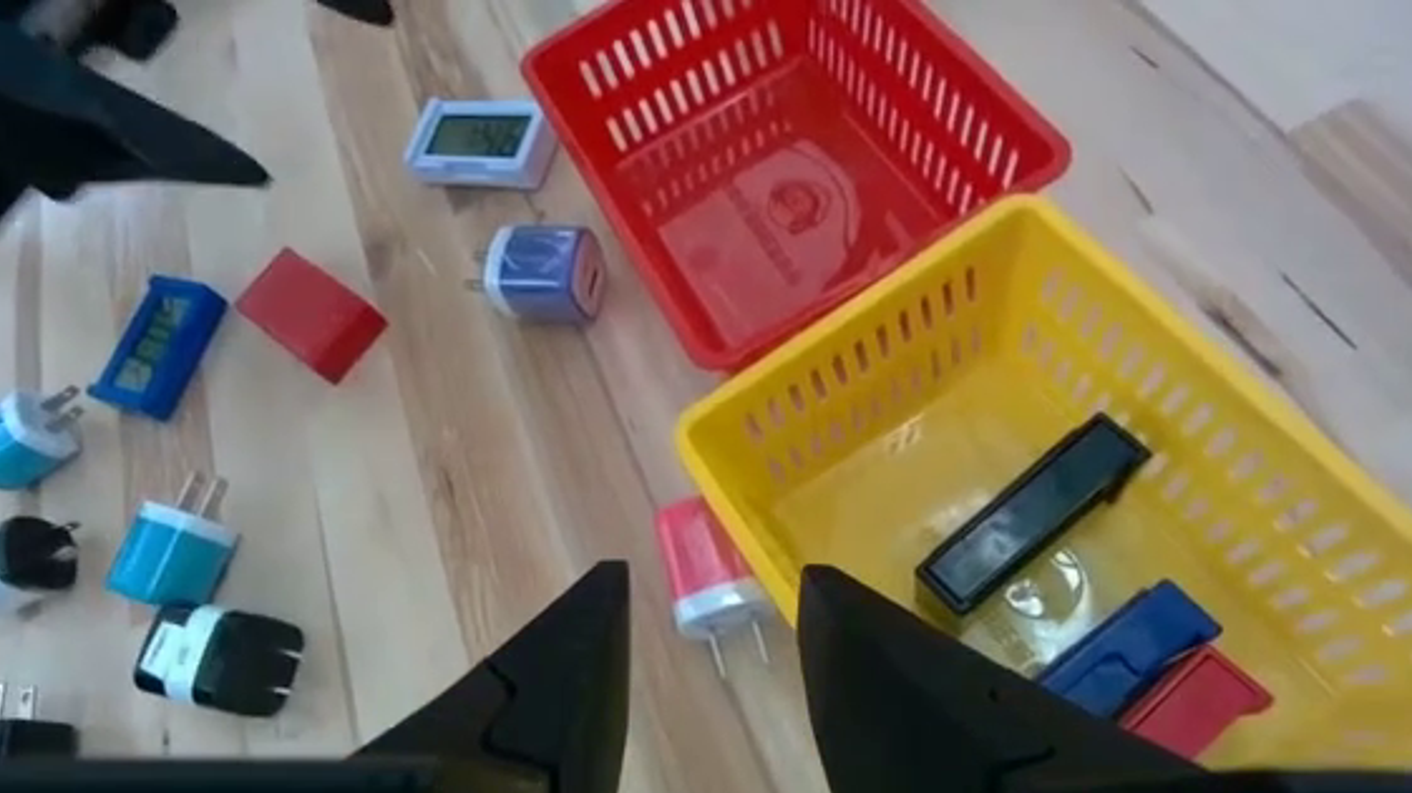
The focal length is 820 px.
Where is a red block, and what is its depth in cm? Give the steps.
Location: (308, 313)
Opposite edges: (283, 349), (338, 280)
Span in the image = √((338 - 283)² + (349 - 280)²) = 88 px
Physical span ≈ 3.6 cm
Depth = focal length × physical span / span in the image = 820 × 3.6 / 88 = 33.5 cm
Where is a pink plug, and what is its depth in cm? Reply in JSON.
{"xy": [703, 577], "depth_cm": 22.7}
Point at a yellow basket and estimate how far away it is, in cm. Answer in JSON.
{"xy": [879, 449], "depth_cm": 25.4}
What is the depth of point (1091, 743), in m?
0.061
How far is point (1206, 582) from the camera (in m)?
0.214
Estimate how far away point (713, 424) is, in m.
0.217
